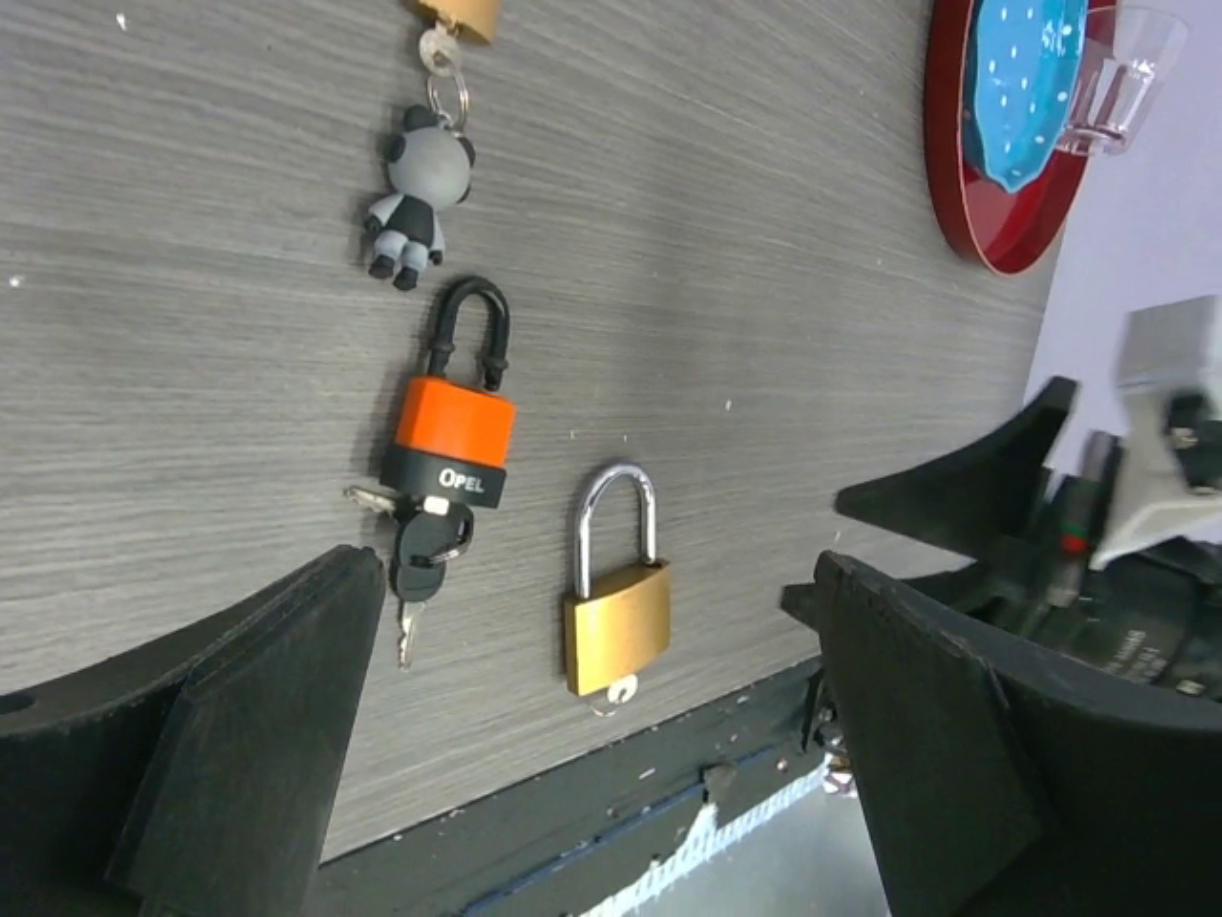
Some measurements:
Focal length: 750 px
(1) I'd like to know the distance between the panda keychain seen at [430, 157] and the brass padlock seen at [617, 616]. Use millimetres. Digits only.
Solution: 224
(2) I'd like to know the distance between the red plate seen at [1003, 230] and the orange padlock seen at [447, 453]. Use millimetres. Digits only.
Solution: 563
(3) For the brass padlock seen at [617, 616] and the orange padlock seen at [447, 453], whose distance to the camera is larger?
Solution: brass padlock
(4) Estimate the physical length of the brass padlock seen at [617, 616] from the picture. Use millimetres. Digits only.
Solution: 111
(5) Which one is closer up, the red plate or the panda keychain?
Solution: panda keychain
